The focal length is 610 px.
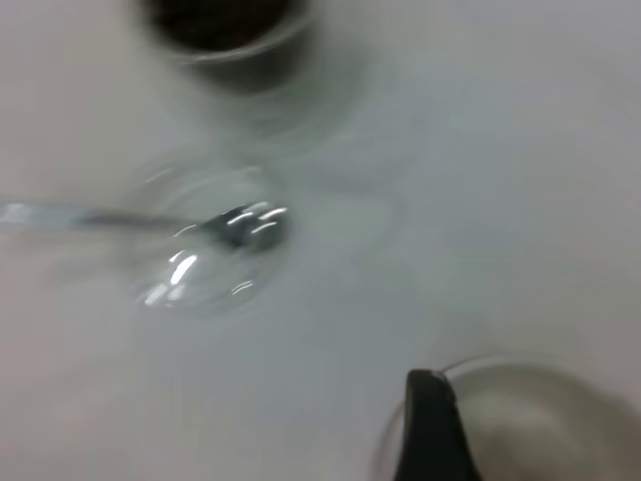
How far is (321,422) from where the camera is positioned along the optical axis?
26.1 centimetres

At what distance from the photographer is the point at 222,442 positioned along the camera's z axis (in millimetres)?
262

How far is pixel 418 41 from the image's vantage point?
311 mm

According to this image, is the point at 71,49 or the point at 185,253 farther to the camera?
the point at 71,49

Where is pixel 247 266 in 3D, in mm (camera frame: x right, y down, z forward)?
(-32, 10, 285)

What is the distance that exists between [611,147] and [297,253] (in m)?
0.15

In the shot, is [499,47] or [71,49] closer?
[499,47]

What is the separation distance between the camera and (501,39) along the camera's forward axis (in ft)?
0.99

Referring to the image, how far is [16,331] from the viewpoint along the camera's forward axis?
0.967ft

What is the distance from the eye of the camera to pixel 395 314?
269 millimetres

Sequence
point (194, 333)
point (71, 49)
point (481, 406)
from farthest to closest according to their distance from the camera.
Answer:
1. point (71, 49)
2. point (194, 333)
3. point (481, 406)

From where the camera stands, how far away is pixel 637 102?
0.917 ft

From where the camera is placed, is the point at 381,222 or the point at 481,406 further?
the point at 381,222

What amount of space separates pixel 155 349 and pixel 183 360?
0.049 ft

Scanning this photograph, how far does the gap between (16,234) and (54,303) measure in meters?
0.05

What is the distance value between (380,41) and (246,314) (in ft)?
0.51

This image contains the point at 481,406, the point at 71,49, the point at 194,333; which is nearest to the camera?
the point at 481,406

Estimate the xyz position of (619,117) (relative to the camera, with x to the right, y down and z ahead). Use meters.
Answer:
(0.138, -0.058, 0.279)

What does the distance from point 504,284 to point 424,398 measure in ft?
0.54

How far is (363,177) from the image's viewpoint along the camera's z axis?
29.2cm

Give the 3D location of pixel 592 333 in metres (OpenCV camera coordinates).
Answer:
(0.114, 0.036, 0.252)

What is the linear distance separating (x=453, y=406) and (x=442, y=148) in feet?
0.66

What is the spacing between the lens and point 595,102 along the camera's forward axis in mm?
283
